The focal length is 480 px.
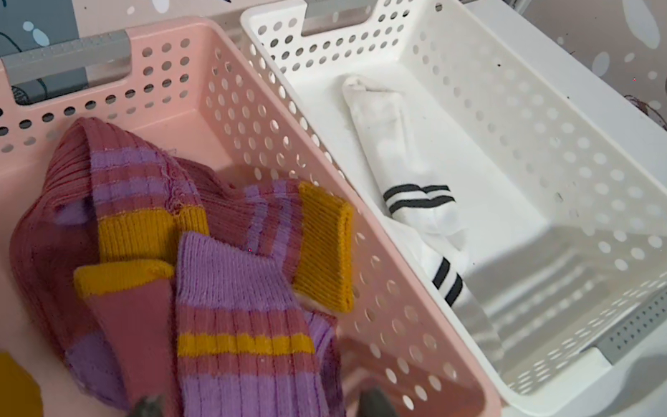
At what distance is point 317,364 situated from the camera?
28.3 cm

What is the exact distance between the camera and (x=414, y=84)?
1.595ft

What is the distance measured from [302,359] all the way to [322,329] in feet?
0.107

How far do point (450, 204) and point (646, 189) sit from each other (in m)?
0.127

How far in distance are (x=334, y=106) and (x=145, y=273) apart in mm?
240

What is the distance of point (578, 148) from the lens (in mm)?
399

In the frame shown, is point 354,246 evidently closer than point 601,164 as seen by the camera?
Yes

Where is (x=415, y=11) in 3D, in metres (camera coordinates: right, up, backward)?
(0.076, 0.178, -0.460)

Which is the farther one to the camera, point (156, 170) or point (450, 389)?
point (156, 170)

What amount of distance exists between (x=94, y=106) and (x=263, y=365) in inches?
8.01

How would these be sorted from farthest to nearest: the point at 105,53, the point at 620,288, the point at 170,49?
the point at 620,288 > the point at 170,49 > the point at 105,53

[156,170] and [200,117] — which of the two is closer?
[156,170]

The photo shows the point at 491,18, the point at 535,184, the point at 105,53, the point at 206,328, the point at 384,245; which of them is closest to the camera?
the point at 206,328

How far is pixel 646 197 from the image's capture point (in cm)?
37.6

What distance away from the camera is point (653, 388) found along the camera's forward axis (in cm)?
38.6

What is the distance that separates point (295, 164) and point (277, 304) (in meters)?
0.082

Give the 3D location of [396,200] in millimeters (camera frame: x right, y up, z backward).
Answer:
(44, 7, -378)

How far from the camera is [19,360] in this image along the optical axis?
0.258 m

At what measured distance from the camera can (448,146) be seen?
45.3 cm

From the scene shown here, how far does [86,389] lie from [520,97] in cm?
37.1

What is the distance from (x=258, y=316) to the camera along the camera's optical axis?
27.6 cm

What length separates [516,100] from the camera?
16.68 inches

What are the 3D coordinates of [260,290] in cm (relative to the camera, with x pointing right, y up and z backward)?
(-4.5, -4.4, -28.9)
